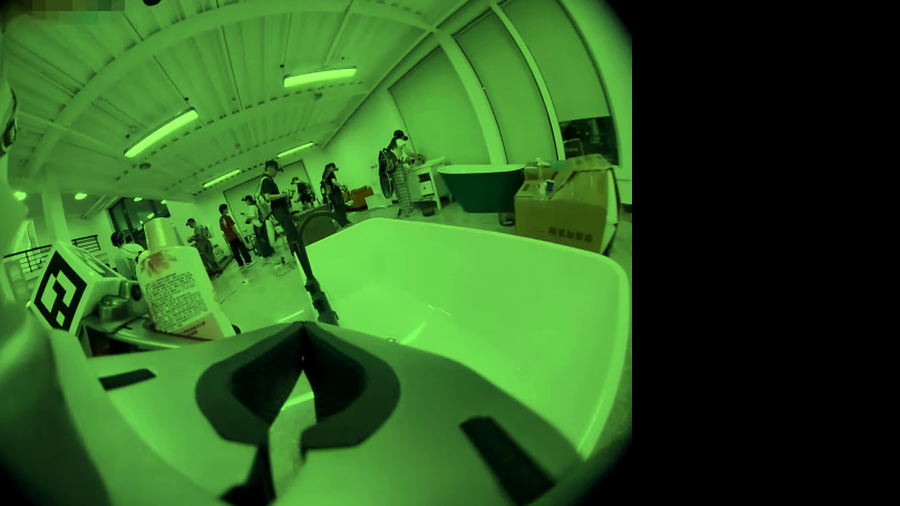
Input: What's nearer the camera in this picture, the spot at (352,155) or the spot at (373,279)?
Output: spot at (373,279)
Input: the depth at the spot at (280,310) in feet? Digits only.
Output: 5.9
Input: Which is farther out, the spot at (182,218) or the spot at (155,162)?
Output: spot at (182,218)
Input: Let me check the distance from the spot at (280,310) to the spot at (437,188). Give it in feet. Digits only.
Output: 10.5
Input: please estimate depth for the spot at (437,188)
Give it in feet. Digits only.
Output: 8.3
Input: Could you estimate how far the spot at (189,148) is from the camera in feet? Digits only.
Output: 8.4
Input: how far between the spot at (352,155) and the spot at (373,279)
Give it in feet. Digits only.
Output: 16.5
